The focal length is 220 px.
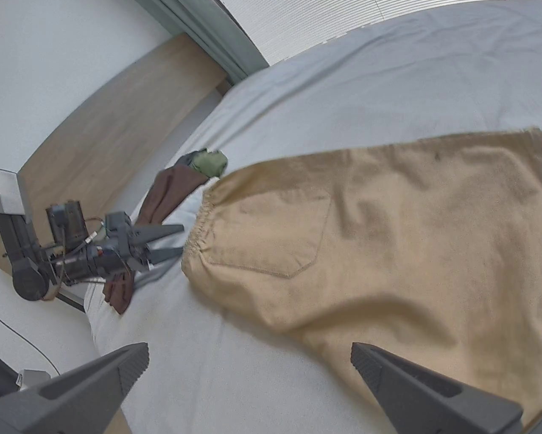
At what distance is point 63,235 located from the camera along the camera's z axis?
0.24m

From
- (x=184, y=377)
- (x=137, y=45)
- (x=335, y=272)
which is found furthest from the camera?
(x=137, y=45)

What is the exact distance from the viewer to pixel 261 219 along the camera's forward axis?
0.29 m

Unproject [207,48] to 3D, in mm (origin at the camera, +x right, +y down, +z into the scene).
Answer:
(-351, -1005, 1096)

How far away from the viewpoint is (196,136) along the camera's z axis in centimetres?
92.5

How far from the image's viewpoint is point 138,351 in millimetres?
71

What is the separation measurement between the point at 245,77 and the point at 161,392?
147.9cm

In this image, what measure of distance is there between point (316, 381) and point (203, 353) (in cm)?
14.5

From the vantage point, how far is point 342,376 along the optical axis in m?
0.14

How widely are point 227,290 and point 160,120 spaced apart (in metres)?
1.03

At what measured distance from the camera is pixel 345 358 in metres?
0.14

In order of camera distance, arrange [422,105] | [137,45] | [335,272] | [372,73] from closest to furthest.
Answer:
[335,272], [422,105], [372,73], [137,45]

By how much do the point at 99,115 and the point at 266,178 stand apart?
92.4cm

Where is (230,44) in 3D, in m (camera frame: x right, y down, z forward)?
(-0.201, -0.968, 1.052)

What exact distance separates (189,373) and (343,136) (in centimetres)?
40.4

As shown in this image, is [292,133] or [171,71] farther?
[171,71]

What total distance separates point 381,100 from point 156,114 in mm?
991

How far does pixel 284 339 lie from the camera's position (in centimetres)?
19.5

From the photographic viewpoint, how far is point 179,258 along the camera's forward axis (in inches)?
15.79

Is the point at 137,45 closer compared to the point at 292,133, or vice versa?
the point at 292,133

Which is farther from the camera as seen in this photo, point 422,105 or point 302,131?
point 302,131

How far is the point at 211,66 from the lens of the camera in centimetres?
116.8

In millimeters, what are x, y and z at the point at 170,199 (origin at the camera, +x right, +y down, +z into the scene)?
(-239, -44, 495)
